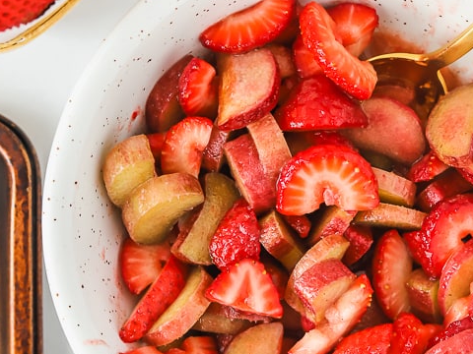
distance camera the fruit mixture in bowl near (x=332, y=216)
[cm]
The depth is 50.4 cm.
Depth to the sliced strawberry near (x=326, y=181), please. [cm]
About 49.6 cm from the camera.
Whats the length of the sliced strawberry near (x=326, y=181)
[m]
It's about 0.034 m long.
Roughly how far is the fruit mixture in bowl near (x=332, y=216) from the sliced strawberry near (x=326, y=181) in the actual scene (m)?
Best guess: 0.015 m.
